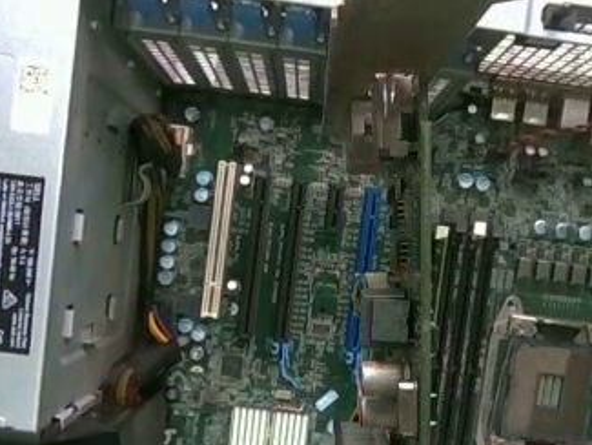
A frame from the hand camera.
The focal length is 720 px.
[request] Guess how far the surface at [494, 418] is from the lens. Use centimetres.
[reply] 39.6
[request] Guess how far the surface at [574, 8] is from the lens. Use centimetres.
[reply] 25.8
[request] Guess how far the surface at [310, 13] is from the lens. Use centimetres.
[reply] 28.7
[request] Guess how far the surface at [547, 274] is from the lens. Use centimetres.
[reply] 39.8
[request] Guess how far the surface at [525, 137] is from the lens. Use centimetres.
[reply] 39.8
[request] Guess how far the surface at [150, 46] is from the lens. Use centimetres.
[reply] 32.3
